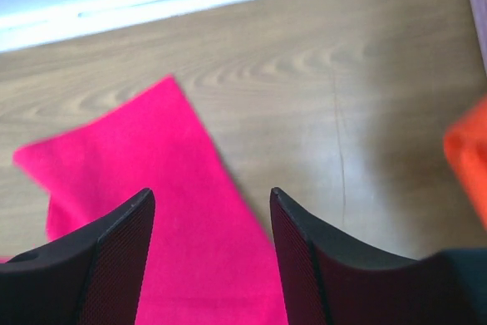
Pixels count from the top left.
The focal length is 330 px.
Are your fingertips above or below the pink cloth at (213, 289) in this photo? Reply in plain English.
The fingertips appear above the pink cloth at (213, 289) in the photo.

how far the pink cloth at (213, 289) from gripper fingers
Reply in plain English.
13.7 cm from the fingertips.

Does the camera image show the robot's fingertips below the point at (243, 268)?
No.

